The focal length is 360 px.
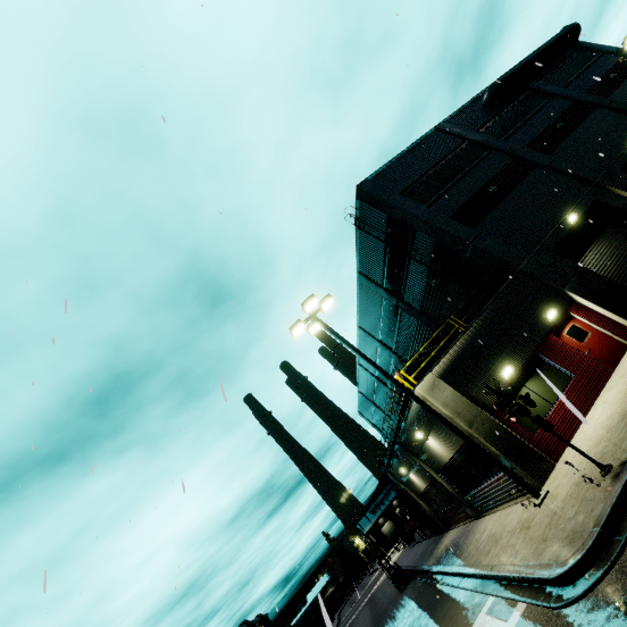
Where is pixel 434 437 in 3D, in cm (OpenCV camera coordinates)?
(555, 557, 1687)

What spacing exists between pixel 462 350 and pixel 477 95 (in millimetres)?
21178

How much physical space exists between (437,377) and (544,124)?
20.1m

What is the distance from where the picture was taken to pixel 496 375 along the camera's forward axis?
14.5m

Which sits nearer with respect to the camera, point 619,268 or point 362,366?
point 619,268

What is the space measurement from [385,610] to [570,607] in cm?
2611

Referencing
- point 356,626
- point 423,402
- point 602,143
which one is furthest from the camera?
point 356,626

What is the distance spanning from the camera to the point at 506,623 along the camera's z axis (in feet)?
28.8

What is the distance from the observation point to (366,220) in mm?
23427

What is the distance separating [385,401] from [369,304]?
56.6ft

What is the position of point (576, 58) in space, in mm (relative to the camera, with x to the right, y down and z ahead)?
(20788, -20068, 27910)

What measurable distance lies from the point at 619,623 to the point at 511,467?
7699 mm

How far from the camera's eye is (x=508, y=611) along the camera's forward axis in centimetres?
908

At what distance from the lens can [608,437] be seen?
9.92 metres

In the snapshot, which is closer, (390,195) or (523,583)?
(523,583)

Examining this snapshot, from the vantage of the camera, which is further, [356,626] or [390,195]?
[356,626]

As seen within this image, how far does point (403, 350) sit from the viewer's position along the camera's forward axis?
1240 inches

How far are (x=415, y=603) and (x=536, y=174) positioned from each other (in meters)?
24.2

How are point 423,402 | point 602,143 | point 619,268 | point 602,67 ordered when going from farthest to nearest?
point 602,67 > point 602,143 > point 619,268 > point 423,402

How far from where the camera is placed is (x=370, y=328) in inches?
1318

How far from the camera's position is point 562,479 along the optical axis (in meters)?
10.9

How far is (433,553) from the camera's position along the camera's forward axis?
23.3m

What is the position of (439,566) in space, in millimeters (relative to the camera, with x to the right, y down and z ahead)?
(6271, 12380, 18712)
